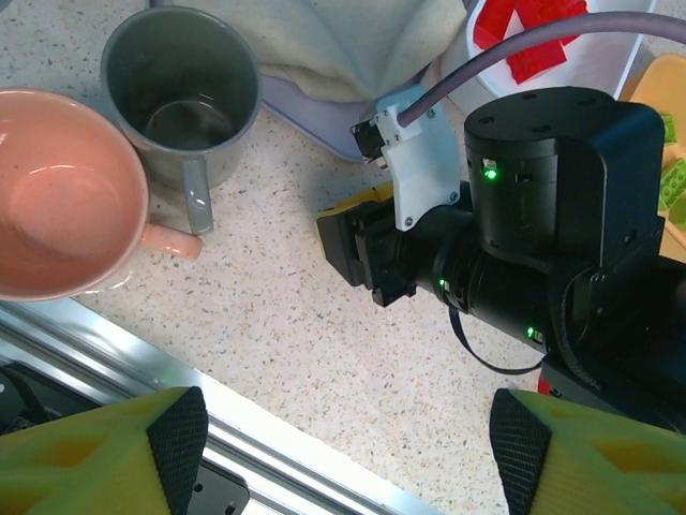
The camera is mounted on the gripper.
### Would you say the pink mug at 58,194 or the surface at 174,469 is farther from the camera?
The pink mug at 58,194

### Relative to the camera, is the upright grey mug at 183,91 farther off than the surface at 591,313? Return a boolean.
True

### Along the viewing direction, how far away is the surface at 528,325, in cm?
Around 19.7 centimetres

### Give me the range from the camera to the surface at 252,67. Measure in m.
Around 0.227 metres

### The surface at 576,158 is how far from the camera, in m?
Around 0.145 metres

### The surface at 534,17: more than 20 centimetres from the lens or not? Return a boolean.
True

